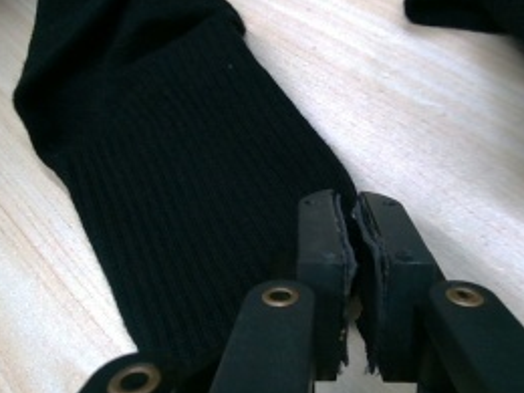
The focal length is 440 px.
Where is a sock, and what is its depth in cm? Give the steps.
Pixel: (188, 156)
Edge pixels: (71, 197), (259, 66)
Size in pixels = sqrt((259 - 71)^2 + (197 - 66)^2) = 229 px
True size: about 6.8 cm
Depth = focal length * true size / size in pixels = 440 * 6.8 / 229 = 13.1 cm
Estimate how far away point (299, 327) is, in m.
0.062
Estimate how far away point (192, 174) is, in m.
0.120
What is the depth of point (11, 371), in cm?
12.3
